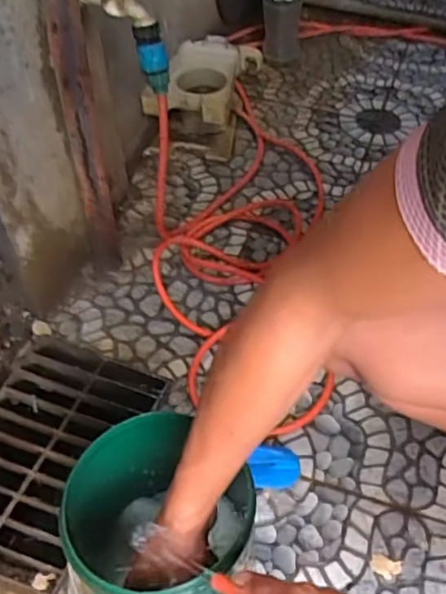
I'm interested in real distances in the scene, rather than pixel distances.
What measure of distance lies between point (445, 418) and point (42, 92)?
24.79 inches

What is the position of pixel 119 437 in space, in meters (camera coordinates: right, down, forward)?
(-0.098, 0.135, 0.573)

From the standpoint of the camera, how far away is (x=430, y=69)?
1.351 meters

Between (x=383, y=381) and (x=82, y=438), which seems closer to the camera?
(x=383, y=381)

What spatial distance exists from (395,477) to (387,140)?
0.709m

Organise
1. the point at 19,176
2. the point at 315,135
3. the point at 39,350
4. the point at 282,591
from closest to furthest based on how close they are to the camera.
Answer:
the point at 282,591 → the point at 19,176 → the point at 39,350 → the point at 315,135

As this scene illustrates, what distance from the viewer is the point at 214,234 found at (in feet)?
3.351

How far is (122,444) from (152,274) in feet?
1.320

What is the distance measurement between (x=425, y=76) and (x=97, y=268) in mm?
883

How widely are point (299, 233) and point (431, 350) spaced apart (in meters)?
0.551

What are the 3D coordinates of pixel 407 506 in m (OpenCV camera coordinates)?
(0.223, 0.254, 0.693)

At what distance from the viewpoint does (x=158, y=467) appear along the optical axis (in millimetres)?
652

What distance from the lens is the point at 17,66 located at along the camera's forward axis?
2.377 feet

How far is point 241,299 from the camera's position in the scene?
92.0cm

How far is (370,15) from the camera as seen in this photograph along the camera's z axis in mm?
1530

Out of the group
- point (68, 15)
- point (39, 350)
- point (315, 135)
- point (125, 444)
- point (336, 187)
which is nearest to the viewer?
point (125, 444)

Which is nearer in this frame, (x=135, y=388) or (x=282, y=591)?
(x=282, y=591)

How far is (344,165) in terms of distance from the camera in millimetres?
1134

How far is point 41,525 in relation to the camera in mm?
714

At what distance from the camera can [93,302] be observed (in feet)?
3.070

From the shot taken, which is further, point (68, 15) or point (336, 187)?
point (336, 187)

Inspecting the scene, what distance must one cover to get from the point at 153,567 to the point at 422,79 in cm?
121.4

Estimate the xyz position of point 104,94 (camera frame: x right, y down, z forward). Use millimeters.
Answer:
(-183, -318, 955)
